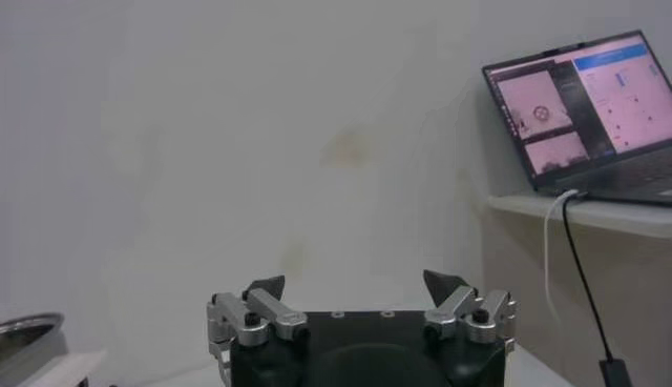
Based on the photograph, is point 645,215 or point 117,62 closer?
point 645,215

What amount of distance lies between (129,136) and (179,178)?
4.21 inches

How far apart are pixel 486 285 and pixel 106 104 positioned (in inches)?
30.98

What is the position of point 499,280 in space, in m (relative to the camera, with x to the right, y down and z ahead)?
(0.333, 0.166, 0.714)

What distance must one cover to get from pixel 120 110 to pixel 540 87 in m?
0.760

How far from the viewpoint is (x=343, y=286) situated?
666mm

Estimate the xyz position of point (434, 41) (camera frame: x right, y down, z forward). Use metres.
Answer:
(0.184, -0.304, 0.662)

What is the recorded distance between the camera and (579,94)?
2.138 feet

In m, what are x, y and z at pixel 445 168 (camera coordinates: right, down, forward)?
(0.211, -0.061, 0.682)

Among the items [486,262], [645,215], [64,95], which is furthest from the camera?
[486,262]

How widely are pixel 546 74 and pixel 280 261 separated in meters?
0.619

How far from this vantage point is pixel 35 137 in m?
0.568

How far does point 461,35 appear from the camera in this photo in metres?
0.671

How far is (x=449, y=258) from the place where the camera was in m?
0.696

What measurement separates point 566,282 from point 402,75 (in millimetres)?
551

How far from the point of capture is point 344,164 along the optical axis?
65.1 cm

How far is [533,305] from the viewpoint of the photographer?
728 millimetres

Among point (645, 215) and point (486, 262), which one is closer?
point (645, 215)

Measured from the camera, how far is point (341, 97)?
64.2 cm

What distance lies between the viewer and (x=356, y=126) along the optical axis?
2.132 ft

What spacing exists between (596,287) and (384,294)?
45.6 centimetres

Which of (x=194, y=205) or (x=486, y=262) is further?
(x=486, y=262)

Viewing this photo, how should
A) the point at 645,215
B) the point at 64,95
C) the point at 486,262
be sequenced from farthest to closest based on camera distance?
1. the point at 486,262
2. the point at 64,95
3. the point at 645,215
